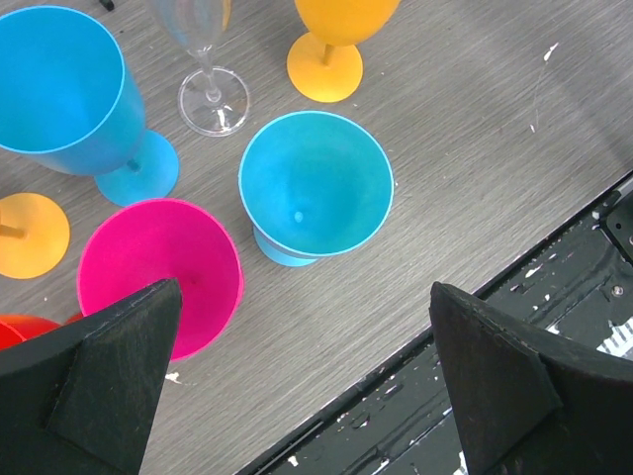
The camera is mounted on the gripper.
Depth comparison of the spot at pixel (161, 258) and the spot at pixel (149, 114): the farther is the spot at pixel (149, 114).
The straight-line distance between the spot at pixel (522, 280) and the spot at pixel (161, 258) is 33.3 cm.
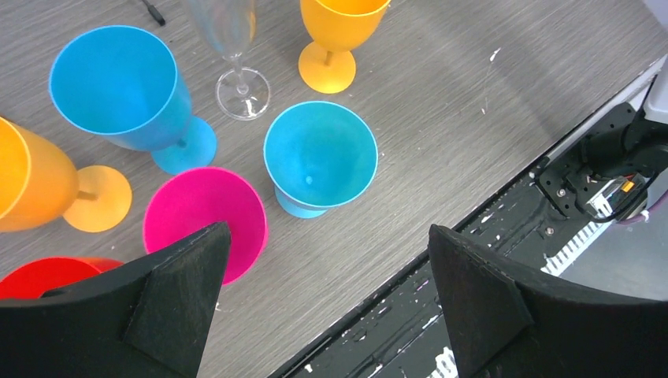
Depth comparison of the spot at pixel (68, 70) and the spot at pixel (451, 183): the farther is the spot at pixel (451, 183).
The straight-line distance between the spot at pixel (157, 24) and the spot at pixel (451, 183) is 41.9 cm.
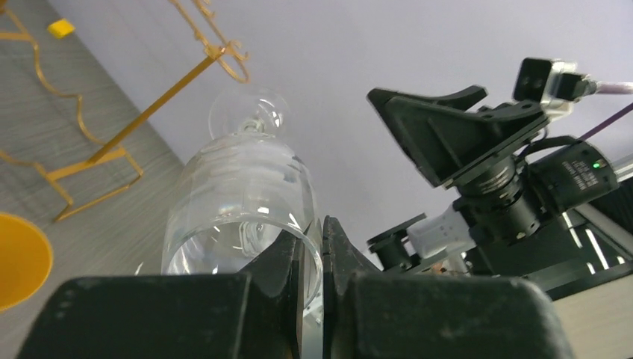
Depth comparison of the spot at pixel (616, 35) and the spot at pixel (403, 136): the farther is the spot at pixel (616, 35).
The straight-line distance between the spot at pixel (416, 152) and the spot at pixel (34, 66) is 67.4 cm.
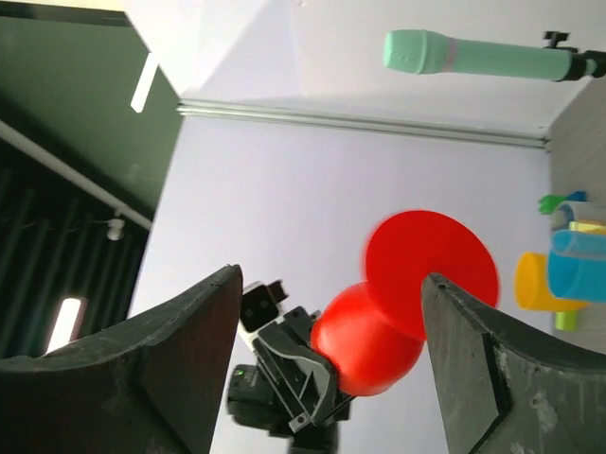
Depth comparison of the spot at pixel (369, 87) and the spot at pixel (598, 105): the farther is the spot at pixel (369, 87).
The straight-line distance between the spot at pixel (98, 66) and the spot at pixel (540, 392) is 183.3 cm.
